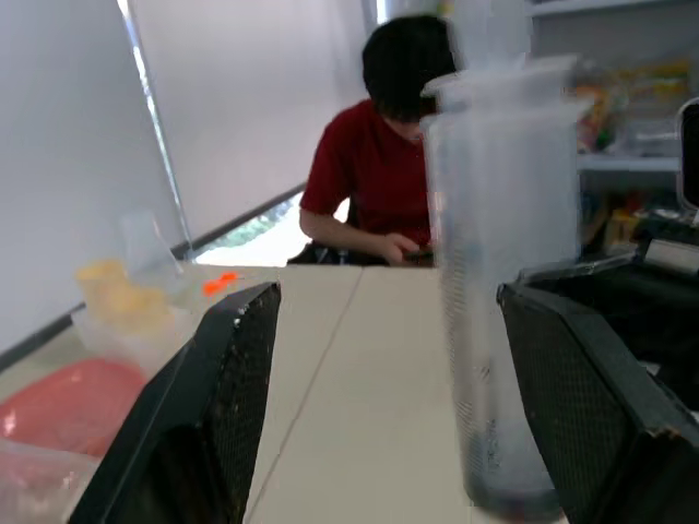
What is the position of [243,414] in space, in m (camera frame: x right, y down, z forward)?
(-0.017, 0.025, 0.071)

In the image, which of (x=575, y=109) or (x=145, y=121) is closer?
(x=575, y=109)

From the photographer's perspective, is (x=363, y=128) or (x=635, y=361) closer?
(x=635, y=361)

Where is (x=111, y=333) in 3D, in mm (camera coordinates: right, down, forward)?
(-256, 76, 464)

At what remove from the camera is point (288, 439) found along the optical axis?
1.277 ft

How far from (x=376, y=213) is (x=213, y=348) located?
100.1 centimetres

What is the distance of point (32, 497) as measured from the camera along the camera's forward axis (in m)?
0.31

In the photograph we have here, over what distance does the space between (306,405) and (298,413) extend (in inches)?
0.46

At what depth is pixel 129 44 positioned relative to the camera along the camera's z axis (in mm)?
864

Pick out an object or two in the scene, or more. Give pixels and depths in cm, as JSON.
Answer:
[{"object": "red shirt", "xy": [378, 170], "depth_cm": 99.8}]

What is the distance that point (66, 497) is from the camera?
0.31m

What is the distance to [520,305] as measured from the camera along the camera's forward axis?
94mm

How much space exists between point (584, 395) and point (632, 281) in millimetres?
75

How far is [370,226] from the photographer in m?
1.08

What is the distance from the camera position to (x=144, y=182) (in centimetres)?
91.4

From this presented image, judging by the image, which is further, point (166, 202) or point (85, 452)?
point (166, 202)

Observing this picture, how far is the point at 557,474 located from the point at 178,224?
3.424 feet

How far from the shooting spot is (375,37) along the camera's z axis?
2.837 feet
